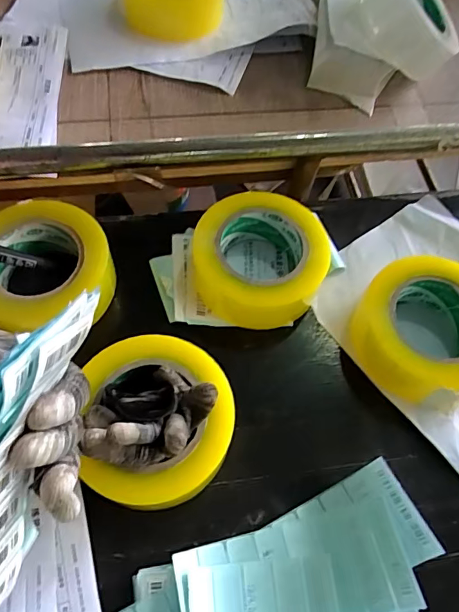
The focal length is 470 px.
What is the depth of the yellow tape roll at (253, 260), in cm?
43.0
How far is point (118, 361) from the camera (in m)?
0.334
